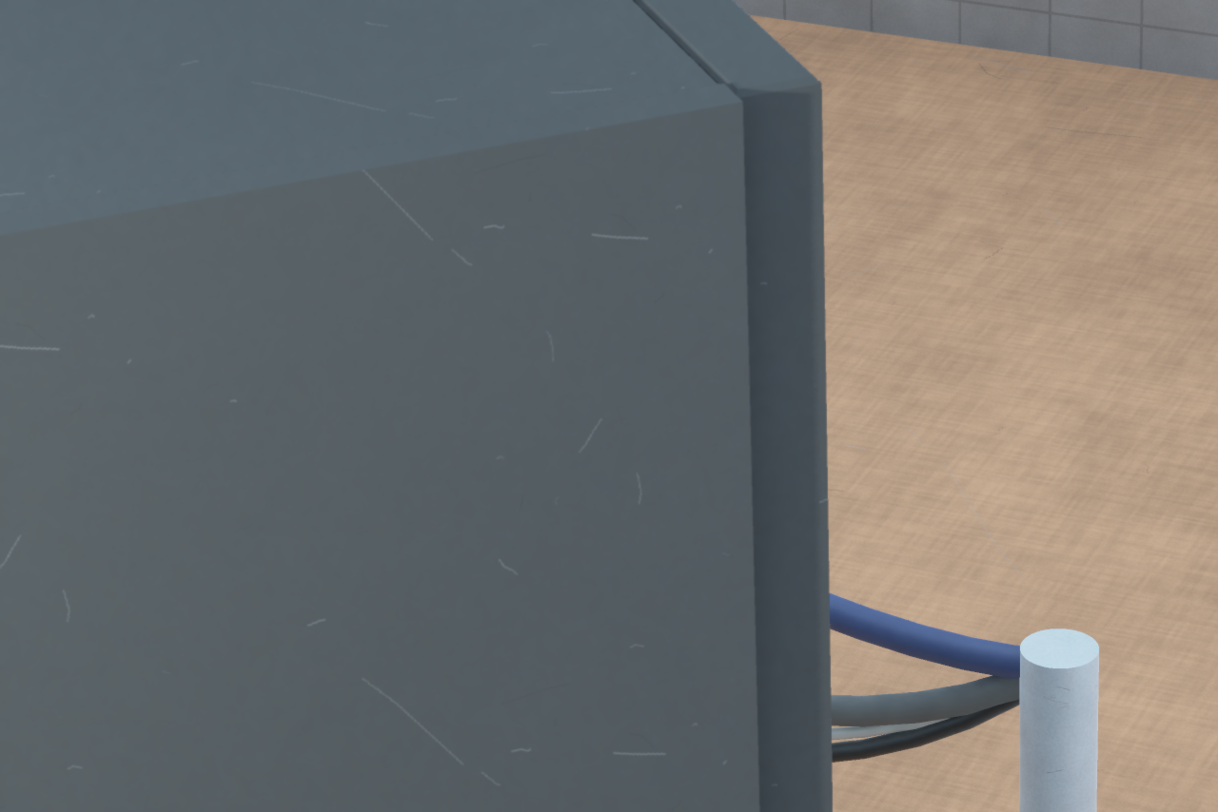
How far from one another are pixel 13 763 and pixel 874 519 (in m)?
0.92

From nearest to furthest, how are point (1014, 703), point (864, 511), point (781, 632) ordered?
1. point (781, 632)
2. point (1014, 703)
3. point (864, 511)

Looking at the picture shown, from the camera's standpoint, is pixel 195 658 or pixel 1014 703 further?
pixel 1014 703

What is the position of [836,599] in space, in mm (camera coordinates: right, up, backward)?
(57, -49, -1136)

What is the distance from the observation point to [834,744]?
3.793 ft

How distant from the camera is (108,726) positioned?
0.67 metres

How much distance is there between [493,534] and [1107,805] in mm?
747

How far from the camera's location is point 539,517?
68.2 cm

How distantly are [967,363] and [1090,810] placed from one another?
1.854 ft

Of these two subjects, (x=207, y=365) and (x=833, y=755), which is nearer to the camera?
(x=207, y=365)

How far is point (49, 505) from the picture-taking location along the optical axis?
2.141ft

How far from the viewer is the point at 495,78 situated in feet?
2.22

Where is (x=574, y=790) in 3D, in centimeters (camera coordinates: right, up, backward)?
(-0.5, -6.0, -70.6)

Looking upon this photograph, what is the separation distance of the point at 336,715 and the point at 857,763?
0.76 metres

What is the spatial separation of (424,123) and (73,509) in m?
0.08

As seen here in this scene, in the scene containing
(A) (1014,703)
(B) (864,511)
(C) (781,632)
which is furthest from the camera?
(B) (864,511)

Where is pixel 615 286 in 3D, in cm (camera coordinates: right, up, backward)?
(0.1, 1.8, -67.0)

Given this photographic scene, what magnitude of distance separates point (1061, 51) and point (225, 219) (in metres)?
1.31

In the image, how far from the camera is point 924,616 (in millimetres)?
1508

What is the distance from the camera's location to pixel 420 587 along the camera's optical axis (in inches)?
26.78

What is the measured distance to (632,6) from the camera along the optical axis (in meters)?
0.70

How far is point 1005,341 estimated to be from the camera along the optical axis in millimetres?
1689
